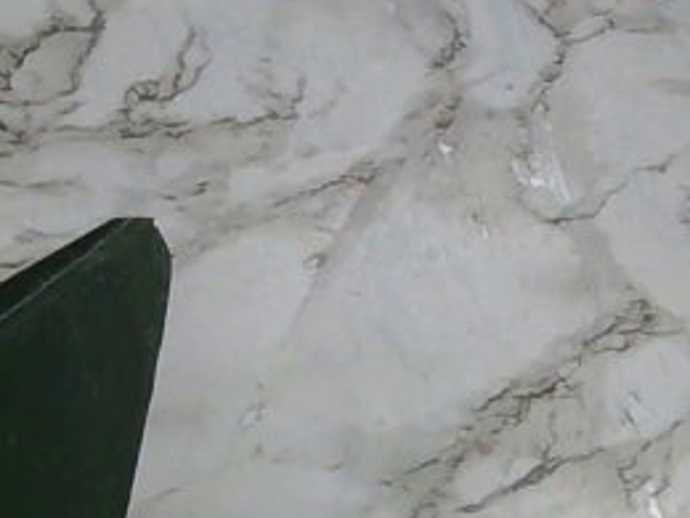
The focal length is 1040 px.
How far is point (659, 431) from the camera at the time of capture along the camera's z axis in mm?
303

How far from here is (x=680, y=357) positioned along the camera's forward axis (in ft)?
1.017

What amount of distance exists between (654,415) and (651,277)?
4.2cm

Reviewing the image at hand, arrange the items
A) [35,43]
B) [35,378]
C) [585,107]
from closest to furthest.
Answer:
[35,378] → [35,43] → [585,107]

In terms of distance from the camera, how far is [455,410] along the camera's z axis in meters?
0.286

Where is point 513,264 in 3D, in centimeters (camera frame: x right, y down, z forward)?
(4.9, 0.1, 29.9)

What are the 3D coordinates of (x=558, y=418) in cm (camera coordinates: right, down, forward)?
(6.1, 4.5, 29.4)

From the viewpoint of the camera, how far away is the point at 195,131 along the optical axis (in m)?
0.279

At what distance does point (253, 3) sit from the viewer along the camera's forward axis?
0.291 m

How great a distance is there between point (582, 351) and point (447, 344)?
0.043 metres

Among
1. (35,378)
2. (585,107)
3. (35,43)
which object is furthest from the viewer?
(585,107)

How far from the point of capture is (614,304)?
0.307m

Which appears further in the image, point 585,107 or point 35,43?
point 585,107

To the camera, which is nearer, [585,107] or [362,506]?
[362,506]

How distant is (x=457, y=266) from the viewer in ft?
0.965

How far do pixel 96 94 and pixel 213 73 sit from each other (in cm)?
3.1

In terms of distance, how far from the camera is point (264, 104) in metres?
0.287

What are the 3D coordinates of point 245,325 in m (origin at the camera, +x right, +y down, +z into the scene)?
(-0.025, 0.017, 0.274)

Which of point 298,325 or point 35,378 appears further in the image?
point 298,325

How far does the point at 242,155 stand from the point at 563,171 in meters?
0.097

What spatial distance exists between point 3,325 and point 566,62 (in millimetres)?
238

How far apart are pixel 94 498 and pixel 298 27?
0.193 m

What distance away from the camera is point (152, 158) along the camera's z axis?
27.5 centimetres
